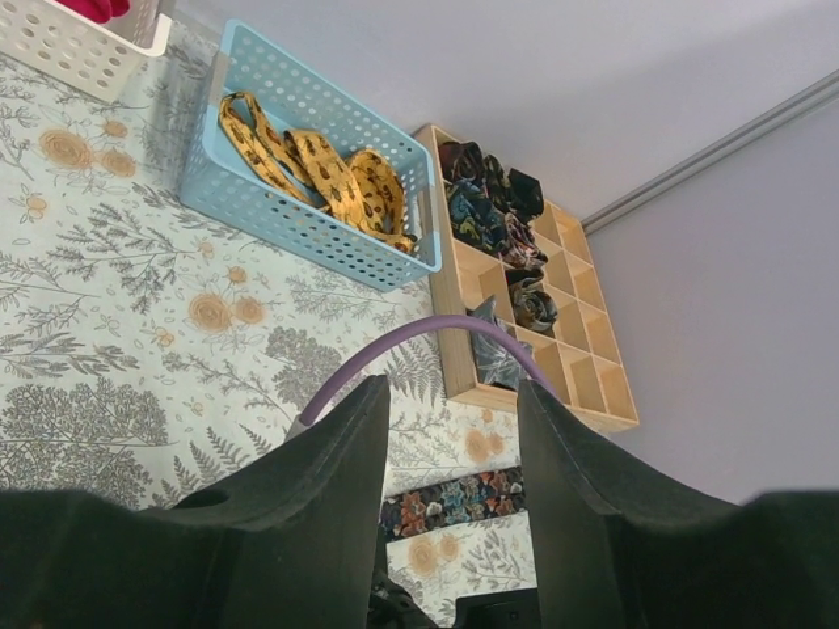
Determine the left-right offset of the flower-printed table cover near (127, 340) from the fingertips. Measure in cm. Digits only. Use signs: + is right. Answer: -27.3
What is the remaining forward travel for the fingers to reach the flower-printed table cover (cm)? Digits only. Answer: 20.0
